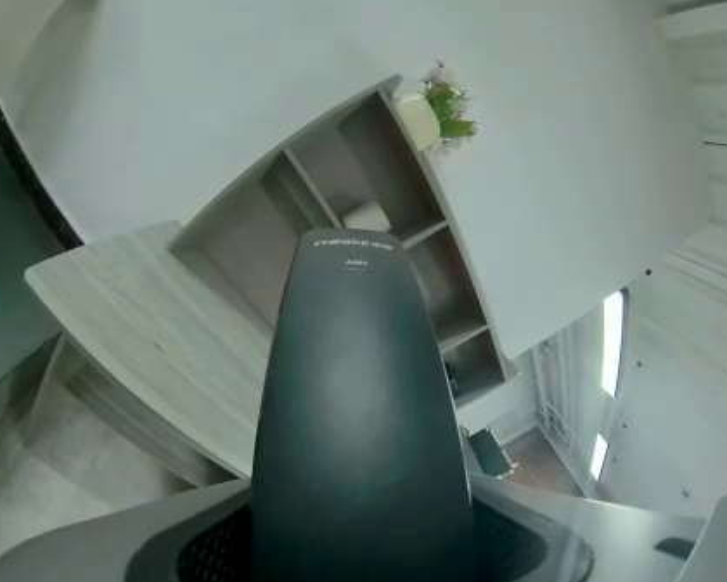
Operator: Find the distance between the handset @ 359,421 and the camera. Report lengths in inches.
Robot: 3.0
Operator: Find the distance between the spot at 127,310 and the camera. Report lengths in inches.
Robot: 13.3
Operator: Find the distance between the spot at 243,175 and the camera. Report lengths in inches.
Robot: 19.5
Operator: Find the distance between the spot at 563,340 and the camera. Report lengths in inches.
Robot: 104.4
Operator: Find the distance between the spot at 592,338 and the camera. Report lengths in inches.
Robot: 85.5
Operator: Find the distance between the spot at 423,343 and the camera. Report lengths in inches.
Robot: 3.8
